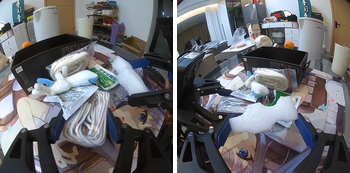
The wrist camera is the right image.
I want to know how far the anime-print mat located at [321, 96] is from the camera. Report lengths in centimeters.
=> approximately 17.5 centimeters
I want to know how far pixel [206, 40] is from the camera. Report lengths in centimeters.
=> approximately 329.1 centimeters
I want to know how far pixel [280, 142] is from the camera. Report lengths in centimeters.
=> approximately 11.4 centimeters
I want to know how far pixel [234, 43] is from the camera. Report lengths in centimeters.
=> approximately 109.6 centimeters
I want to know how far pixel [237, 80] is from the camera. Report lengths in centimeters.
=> approximately 26.9 centimeters
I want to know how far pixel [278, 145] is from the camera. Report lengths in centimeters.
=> approximately 11.0 centimeters
